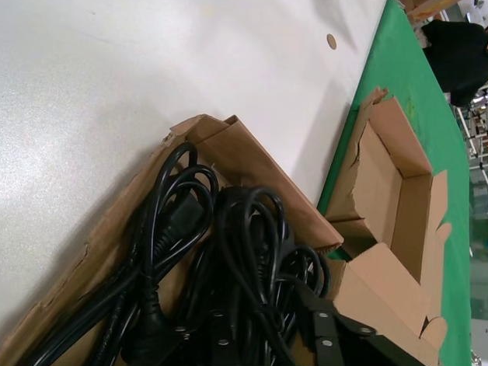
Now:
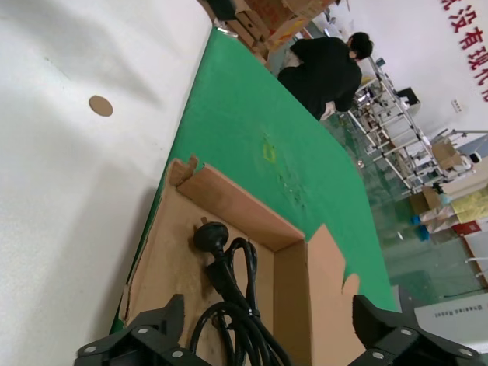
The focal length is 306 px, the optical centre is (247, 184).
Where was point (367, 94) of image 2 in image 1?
[486, 96]
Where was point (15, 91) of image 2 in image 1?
[301, 21]
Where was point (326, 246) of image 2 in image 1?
[441, 188]
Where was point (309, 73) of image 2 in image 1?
[435, 58]
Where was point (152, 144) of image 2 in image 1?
[351, 76]
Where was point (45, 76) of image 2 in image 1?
[311, 15]
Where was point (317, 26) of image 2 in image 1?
[460, 8]
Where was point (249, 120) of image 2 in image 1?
[402, 80]
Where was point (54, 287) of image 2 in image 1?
[312, 135]
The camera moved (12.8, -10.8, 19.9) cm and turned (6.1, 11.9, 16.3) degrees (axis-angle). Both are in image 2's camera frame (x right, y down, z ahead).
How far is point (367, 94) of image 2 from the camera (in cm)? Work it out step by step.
Same point in image 1: (486, 96)
Lens distortion: small
With the camera's turn undone = (486, 96) rotated by (-6.1, -11.9, -16.3) degrees = (368, 92)
Shift in y = 92 - 94 = -2 px, too small to triangulate
Depth by eye ~ 453.6 cm
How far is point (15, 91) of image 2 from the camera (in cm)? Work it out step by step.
Same point in image 1: (301, 21)
Lens distortion: small
With the camera's turn undone = (301, 21) rotated by (-6.1, -11.9, -16.3) degrees = (196, 61)
Shift in x = 196 - 15 = 181 px
Pixels from centre = 196 - 247 = -51 px
Depth = (focal length * move right - pixels from centre * move ahead) / shift = (306 * 12.8 - (-51) * 19.9) / 181 = (3916.8 - (-1014.9)) / 181 = 4931.7 / 181 = 27.2 cm
